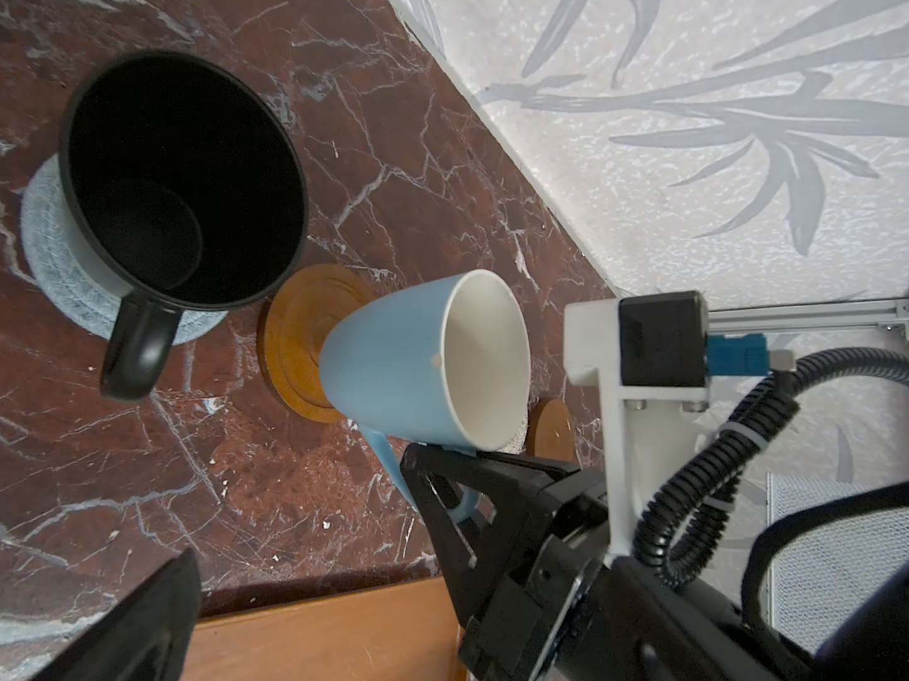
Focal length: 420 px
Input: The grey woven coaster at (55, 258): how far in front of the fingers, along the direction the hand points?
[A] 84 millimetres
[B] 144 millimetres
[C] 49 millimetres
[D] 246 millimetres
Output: B
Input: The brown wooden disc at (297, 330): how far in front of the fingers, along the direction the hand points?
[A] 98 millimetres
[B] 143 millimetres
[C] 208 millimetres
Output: C
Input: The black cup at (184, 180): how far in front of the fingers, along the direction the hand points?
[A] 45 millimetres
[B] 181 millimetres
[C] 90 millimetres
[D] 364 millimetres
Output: B
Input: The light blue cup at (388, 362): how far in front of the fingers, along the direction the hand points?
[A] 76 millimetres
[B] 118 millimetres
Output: B
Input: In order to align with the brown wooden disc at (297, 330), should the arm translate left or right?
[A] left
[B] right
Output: A
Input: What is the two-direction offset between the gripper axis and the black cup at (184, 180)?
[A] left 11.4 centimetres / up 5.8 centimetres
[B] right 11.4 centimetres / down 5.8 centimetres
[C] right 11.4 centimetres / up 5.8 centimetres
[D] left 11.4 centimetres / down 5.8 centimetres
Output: A
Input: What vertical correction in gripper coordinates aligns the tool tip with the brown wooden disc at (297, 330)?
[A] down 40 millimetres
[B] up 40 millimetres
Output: A
